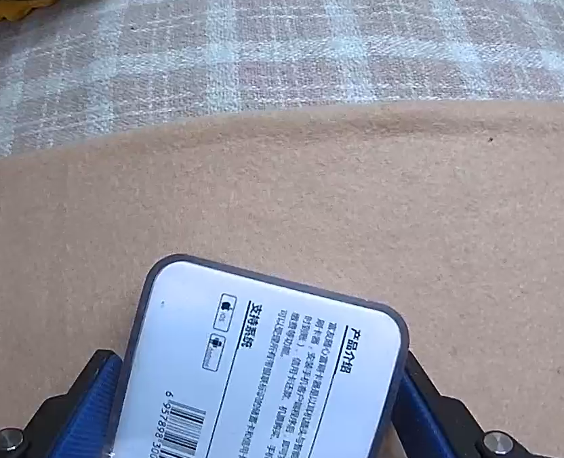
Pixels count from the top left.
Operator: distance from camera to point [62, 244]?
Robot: Approx. 132 mm.
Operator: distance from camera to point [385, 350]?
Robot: Approx. 98 mm.
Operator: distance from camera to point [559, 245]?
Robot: Approx. 127 mm.
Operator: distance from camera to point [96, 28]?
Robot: Approx. 157 mm.
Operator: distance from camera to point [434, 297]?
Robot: Approx. 125 mm.
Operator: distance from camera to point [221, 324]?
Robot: Approx. 100 mm.
